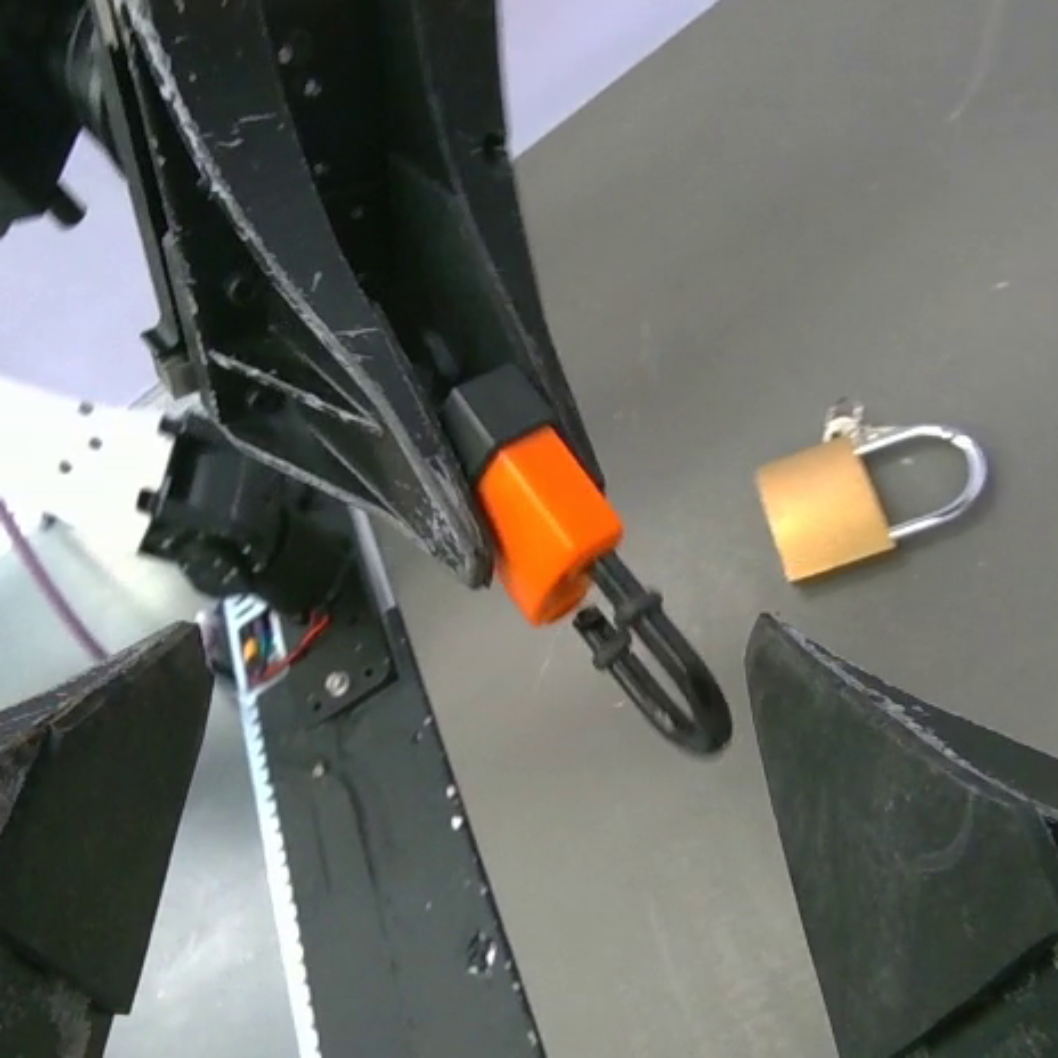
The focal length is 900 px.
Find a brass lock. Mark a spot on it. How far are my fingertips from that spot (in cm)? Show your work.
Where the fingertips would meet: pixel (481, 639), depth: about 14.9 cm
Brass lock: pixel (831, 523), depth: about 42.5 cm
Ahead = object depth - fingertip depth = 42.5 - 14.9 = 27.6 cm
Right of the fingertips: about 16.0 cm
Down from the fingertips: about -1.8 cm
Distance = sqrt(ahead^2 + right^2 + down^2) = sqrt(27.6^2 + 16.0^2 + (-1.8)^2) = 32.0 cm
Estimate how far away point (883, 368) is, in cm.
46.5
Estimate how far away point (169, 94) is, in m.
0.152
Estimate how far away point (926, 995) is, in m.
0.089
